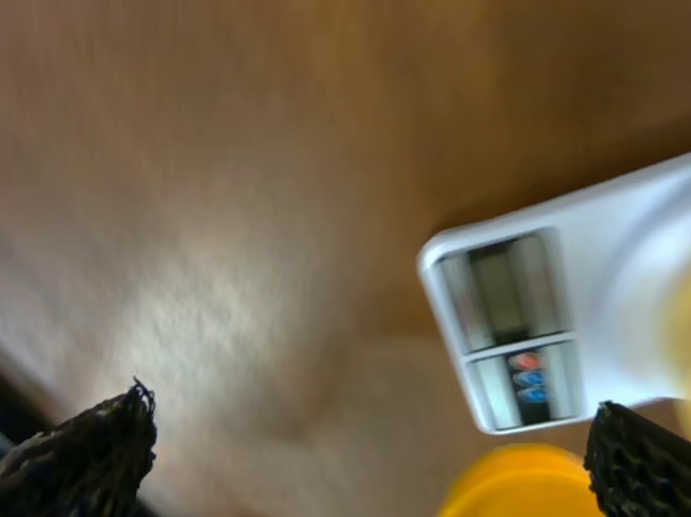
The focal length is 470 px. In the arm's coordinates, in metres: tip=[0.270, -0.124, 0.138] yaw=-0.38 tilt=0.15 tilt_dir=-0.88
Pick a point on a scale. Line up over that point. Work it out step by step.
Scale: at (549, 280)
Going straight down, the gripper lands at: (338, 175)
Error right in the picture ≈ 0.103 m
Error up in the picture ≈ -0.049 m
Picture right, in the arm's axes = (cos(yaw), sin(yaw)) = (cos(-0.38), sin(-0.38)) = (0.929, -0.371)
Picture up, in the arm's axes = (-sin(yaw), cos(yaw)) = (0.371, 0.929)
Move = error right × picture right + error up × picture up = 0.103 × (0.929, -0.371) + (-0.049) × (0.371, 0.929) = (0.078, -0.084) m
Goal = tip + move = (0.270, -0.124) + (0.078, -0.084) = (0.348, -0.208) m
Length of the move = √(0.078² + (-0.084)²) = 0.115 m
Lined up before moving (within 0.02 m)? 0.115 ≥ 0.02, so no
